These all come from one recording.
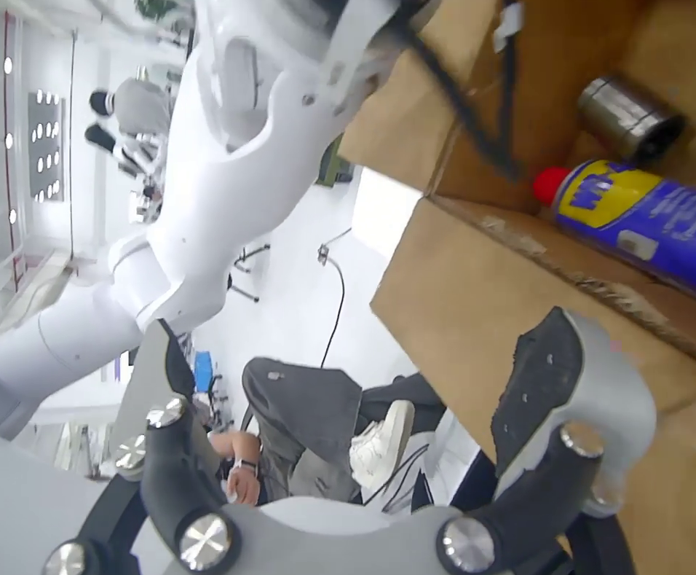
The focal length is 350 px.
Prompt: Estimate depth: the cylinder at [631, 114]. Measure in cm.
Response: 26.2 centimeters

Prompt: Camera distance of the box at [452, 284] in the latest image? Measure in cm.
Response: 26.8 centimeters

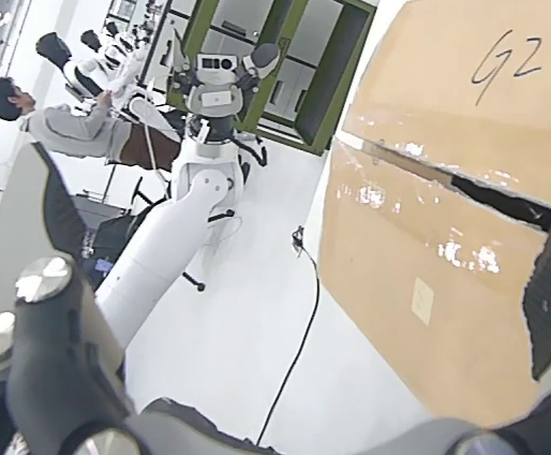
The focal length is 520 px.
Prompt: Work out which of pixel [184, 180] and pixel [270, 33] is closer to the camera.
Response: pixel [184, 180]

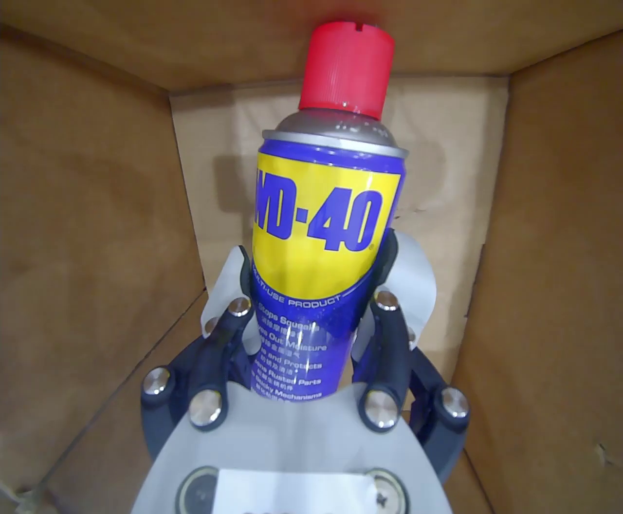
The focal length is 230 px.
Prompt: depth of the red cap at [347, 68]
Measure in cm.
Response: 7.4 centimeters

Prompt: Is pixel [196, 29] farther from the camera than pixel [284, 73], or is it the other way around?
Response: pixel [284, 73]

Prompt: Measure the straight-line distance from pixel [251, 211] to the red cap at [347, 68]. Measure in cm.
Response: 11.3 centimeters

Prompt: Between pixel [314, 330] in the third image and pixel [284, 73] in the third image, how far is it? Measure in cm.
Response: 13.6 centimeters

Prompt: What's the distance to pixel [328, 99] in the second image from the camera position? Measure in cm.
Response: 206.8 centimeters

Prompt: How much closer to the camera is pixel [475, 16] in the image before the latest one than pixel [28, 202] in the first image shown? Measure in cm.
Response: 508.0 centimeters

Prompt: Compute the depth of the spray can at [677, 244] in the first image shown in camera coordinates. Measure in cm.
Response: 21.5 centimeters

